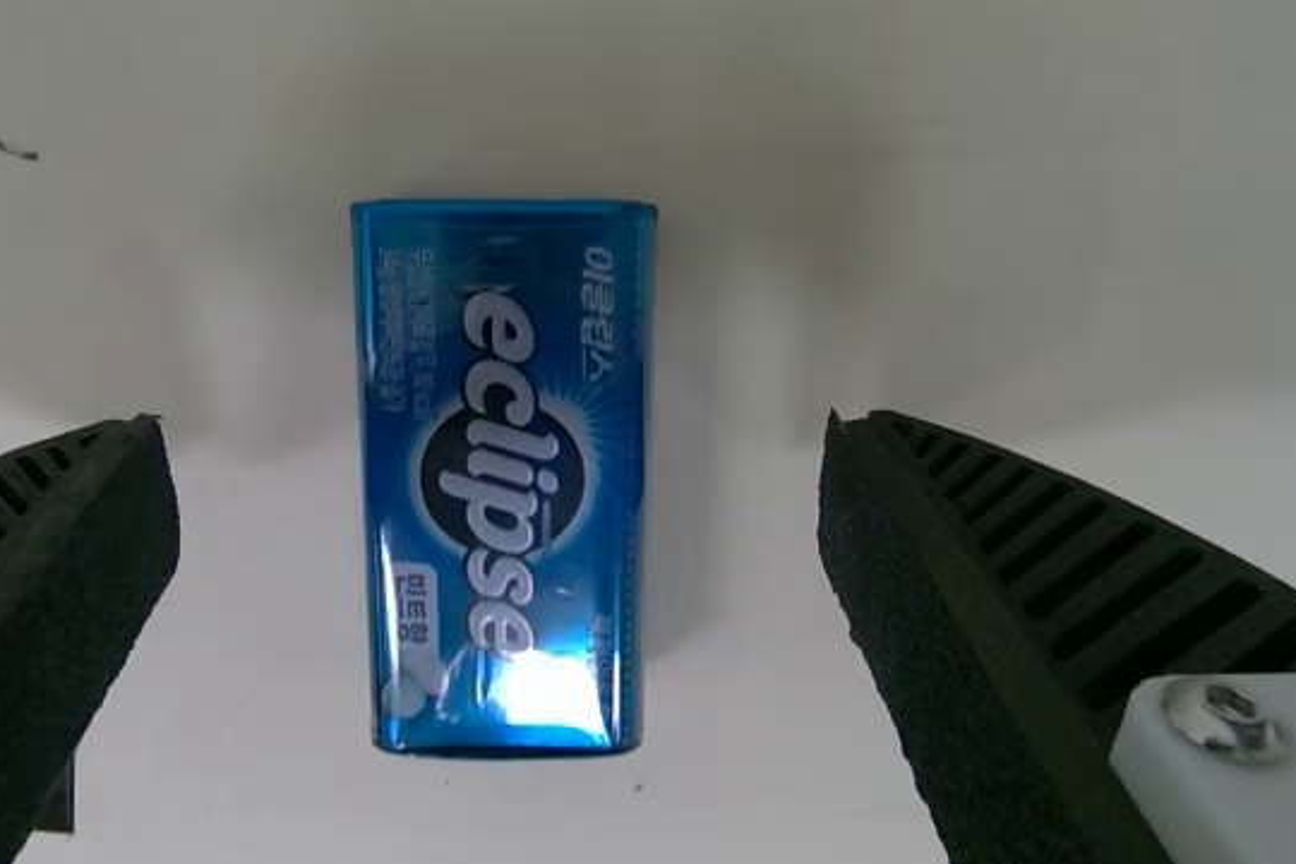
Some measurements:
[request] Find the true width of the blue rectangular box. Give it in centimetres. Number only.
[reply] 3.6
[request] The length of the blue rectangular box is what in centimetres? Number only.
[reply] 7.2
